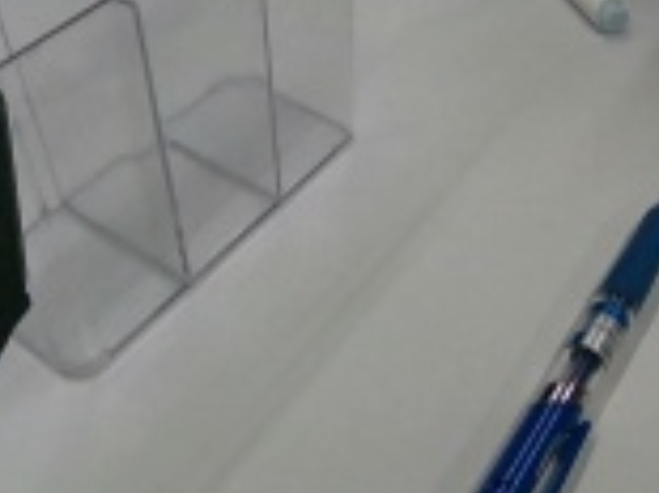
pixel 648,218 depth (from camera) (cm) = 27
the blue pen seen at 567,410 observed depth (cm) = 23
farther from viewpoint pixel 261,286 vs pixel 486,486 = pixel 261,286
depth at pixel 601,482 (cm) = 23
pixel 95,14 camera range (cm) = 19
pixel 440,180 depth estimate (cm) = 30
